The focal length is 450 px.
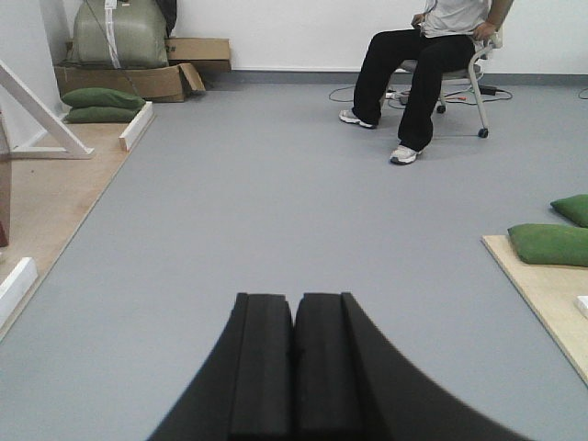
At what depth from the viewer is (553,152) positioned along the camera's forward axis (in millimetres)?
2665

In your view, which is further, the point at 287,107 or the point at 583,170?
the point at 287,107

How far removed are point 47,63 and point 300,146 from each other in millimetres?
1607

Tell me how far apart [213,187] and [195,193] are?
0.10 metres

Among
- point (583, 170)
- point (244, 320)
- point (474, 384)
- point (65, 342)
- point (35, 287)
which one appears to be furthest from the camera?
point (583, 170)

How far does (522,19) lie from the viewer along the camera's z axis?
3678 millimetres

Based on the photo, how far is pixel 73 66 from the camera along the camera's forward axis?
317.2 cm

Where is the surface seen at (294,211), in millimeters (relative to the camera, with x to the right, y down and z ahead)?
(6, 29, 2002)

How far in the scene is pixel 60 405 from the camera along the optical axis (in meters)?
1.13

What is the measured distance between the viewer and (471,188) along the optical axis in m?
2.24

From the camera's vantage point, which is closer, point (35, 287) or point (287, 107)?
point (35, 287)

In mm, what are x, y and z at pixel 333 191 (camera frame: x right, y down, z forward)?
(197, -66, 2186)

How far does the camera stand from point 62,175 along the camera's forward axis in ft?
7.27

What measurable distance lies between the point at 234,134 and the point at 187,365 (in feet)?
5.87

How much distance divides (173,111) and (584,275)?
8.483 feet

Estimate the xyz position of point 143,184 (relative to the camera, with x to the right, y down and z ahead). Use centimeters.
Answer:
(-72.0, -10.2, 220.4)

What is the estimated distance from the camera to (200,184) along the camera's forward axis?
221.9cm

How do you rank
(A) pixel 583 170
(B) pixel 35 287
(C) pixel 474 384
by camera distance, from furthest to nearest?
(A) pixel 583 170
(B) pixel 35 287
(C) pixel 474 384

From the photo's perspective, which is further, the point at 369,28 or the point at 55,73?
the point at 369,28

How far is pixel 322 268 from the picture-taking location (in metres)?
1.64

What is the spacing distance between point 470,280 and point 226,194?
111.9cm

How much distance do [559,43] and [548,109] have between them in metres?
0.79

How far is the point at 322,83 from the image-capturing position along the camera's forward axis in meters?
3.89
